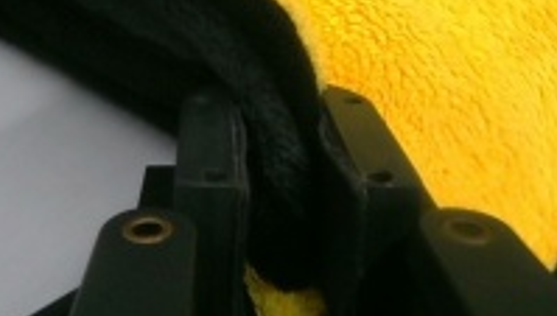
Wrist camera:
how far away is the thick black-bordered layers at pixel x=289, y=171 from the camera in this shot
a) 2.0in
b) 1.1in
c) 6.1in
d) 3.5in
d)
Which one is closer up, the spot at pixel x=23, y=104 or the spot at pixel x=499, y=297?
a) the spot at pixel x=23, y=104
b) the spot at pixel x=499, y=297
b)
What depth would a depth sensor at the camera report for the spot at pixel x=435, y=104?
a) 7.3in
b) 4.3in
b)
